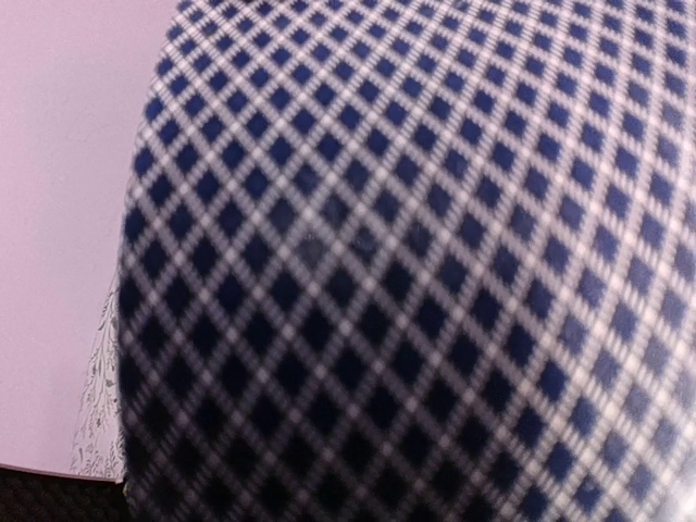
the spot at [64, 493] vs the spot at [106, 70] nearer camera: the spot at [64, 493]
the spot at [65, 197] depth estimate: 48.0 centimeters
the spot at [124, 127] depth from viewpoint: 55.9 centimeters
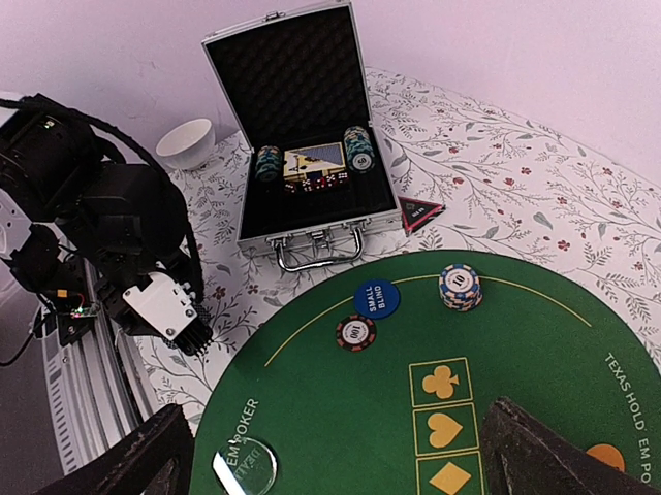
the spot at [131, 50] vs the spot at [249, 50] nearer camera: the spot at [249, 50]
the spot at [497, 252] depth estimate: 37.6 centimeters
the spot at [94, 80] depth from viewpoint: 50.2 centimeters
